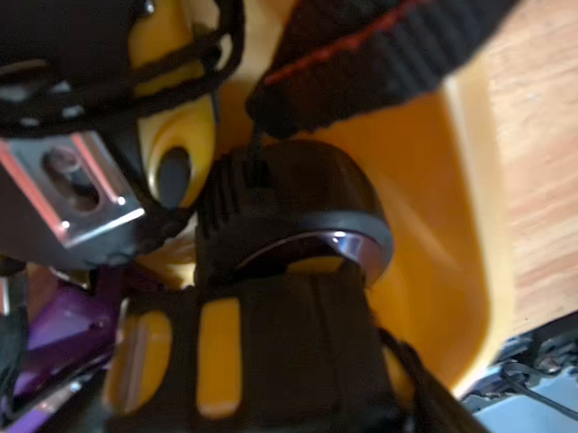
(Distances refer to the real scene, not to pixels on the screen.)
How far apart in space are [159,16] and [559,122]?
16.3 centimetres

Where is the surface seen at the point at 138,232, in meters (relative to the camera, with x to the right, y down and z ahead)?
(-0.034, 0.003, 0.074)

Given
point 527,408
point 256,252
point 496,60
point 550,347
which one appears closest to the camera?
point 256,252

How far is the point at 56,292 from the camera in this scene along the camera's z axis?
0.290ft

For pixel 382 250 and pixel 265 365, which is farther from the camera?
pixel 382 250

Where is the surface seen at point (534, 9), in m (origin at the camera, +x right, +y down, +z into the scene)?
(0.078, -0.063, 0.116)

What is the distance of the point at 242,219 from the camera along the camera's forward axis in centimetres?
7.7

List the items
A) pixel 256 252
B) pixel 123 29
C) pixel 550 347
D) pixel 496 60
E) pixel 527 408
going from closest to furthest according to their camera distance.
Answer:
pixel 123 29 → pixel 256 252 → pixel 496 60 → pixel 550 347 → pixel 527 408

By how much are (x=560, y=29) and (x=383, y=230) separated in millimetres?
101

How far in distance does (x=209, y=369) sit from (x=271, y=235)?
0.029 meters

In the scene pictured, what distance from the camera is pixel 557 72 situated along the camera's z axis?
13.5 cm

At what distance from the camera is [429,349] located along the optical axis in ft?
0.356

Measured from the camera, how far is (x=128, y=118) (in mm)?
60

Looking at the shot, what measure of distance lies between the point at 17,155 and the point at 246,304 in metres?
0.052

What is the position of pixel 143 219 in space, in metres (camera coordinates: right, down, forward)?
(-0.032, 0.001, 0.072)

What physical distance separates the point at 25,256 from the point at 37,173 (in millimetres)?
23

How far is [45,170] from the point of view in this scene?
0.061 metres

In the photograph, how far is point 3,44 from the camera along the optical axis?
0.050 m

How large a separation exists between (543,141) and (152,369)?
17.0cm

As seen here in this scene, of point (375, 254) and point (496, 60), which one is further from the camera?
point (496, 60)

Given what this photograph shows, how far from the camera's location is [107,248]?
74mm

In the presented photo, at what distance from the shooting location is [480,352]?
92mm

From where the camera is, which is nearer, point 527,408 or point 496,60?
point 496,60
